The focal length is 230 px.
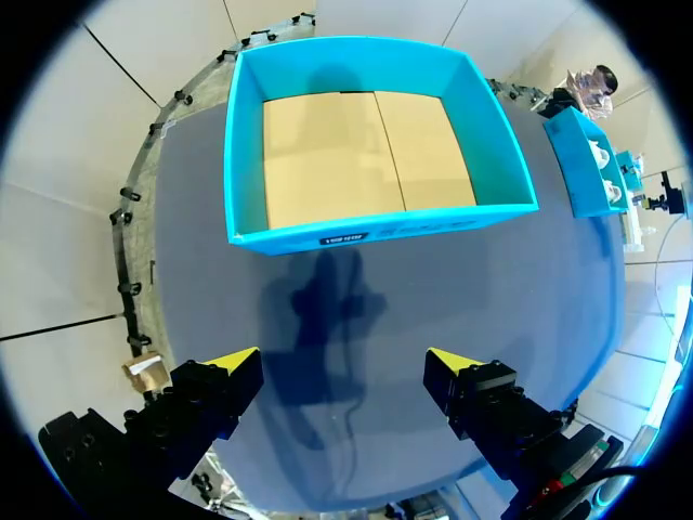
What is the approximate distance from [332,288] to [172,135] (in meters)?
0.464

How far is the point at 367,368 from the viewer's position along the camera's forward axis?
1.103 feet

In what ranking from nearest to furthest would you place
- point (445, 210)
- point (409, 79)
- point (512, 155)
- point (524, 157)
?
1. point (445, 210)
2. point (512, 155)
3. point (409, 79)
4. point (524, 157)

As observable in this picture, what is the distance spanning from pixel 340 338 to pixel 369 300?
0.239ft

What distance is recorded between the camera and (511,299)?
35.9cm

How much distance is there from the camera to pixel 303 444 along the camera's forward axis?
323 millimetres

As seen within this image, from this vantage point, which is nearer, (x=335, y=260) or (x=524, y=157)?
(x=335, y=260)

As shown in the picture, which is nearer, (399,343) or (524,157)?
(399,343)

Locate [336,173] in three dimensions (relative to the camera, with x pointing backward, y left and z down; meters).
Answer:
(-0.338, 0.013, -0.142)

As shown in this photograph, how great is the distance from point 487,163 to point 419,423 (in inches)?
18.66

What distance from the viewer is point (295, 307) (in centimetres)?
33.2

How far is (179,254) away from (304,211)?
23.4cm

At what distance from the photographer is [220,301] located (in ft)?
1.061

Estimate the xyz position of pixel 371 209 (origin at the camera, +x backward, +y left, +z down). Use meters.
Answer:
(-0.341, -0.041, -0.084)

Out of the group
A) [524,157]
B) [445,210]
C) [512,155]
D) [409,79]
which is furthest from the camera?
[524,157]

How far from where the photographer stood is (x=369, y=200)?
13.44 inches

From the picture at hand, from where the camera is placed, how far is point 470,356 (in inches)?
13.76

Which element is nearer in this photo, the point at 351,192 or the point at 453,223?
the point at 453,223

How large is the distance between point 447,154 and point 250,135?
332mm

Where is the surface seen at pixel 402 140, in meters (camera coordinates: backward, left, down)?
(-0.348, -0.100, -0.216)

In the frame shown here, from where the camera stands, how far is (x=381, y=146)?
34.5 cm

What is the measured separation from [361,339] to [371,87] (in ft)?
1.472

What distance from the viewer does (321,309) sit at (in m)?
0.335
